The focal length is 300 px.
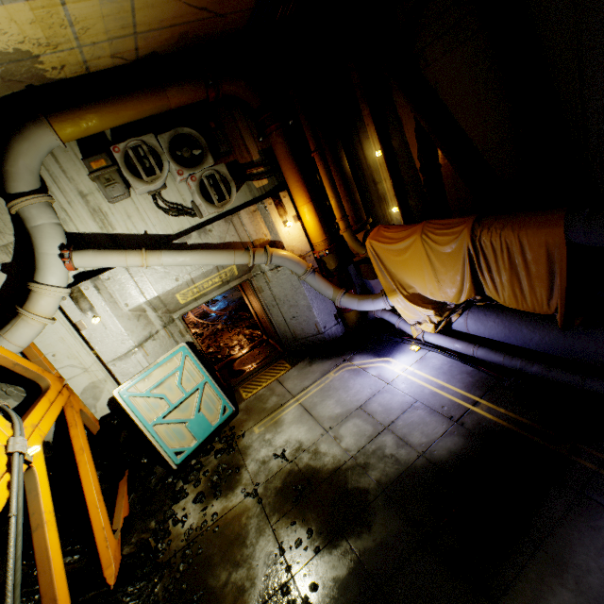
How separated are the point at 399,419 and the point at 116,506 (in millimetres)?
5398

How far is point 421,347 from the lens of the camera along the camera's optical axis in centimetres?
643

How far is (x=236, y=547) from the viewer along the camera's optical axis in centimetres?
423

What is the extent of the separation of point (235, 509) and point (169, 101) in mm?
7259

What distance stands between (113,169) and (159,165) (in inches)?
31.2

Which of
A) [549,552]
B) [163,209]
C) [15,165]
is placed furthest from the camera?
[163,209]

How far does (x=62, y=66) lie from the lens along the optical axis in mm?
4875

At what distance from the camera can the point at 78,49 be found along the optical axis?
4680mm

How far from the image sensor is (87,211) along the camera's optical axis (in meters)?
5.88

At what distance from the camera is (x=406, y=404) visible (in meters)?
5.27

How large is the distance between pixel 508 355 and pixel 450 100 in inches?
174

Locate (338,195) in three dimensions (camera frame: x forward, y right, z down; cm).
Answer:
(675, 81, -237)

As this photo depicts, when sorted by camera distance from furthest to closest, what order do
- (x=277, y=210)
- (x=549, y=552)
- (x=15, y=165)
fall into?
(x=277, y=210)
(x=15, y=165)
(x=549, y=552)

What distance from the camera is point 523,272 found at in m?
4.37

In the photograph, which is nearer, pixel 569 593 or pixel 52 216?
pixel 569 593

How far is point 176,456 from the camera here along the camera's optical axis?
607 centimetres

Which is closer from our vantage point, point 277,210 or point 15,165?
point 15,165

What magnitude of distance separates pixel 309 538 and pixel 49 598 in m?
2.95

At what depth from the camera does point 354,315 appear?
8.16 metres

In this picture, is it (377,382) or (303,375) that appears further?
(303,375)

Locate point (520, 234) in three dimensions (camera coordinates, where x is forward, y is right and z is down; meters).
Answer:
(4.13, 2.99, -0.92)

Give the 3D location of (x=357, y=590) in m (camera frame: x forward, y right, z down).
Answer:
(3.27, 0.60, 3.12)

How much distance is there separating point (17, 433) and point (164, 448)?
246 centimetres
